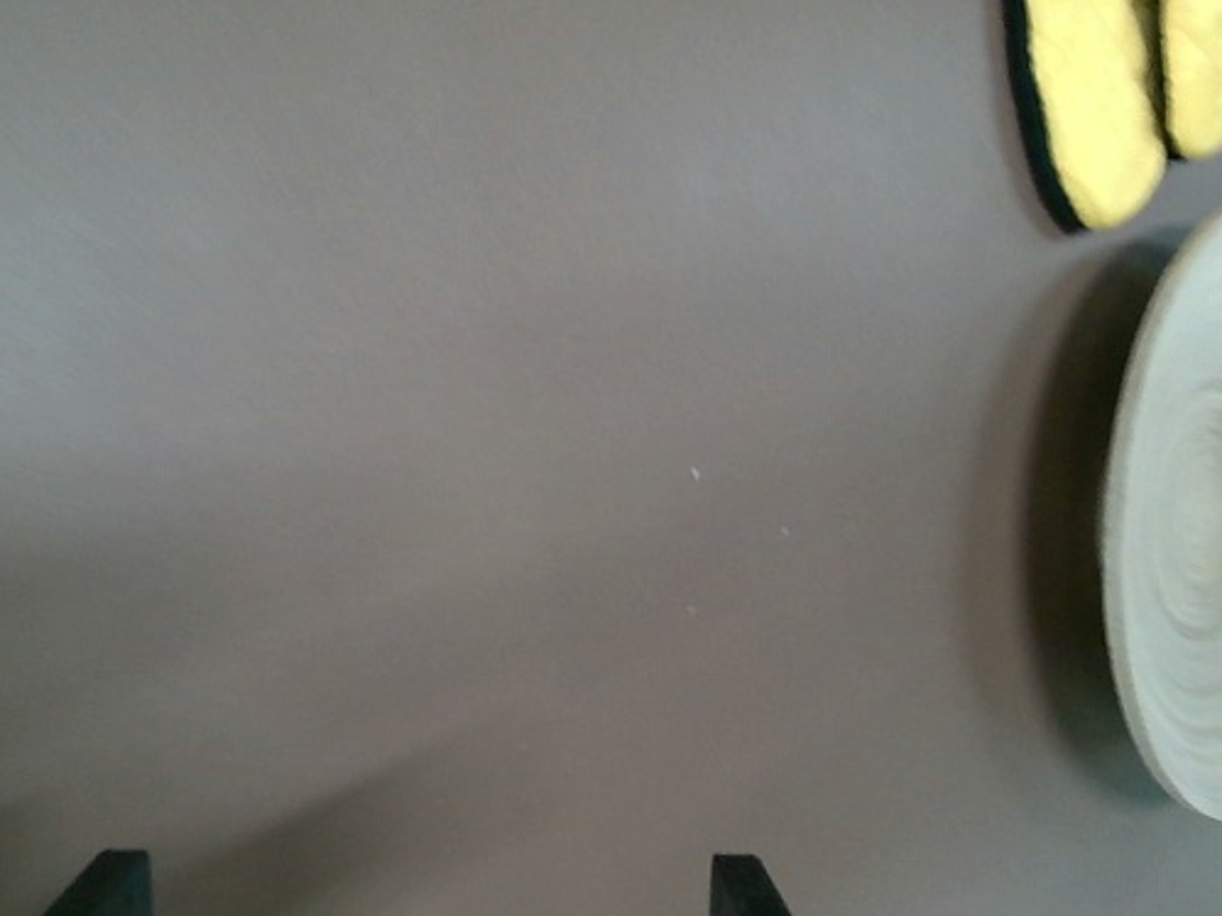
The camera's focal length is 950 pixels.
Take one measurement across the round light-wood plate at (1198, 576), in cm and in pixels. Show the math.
True span ≈ 23.7 cm
Edge pixels: (1185, 246), (1185, 804)
Span in the image = 804 − 246 = 558 px
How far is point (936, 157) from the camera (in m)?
0.363
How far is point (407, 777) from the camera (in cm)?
25.6
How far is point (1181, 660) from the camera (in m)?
0.443
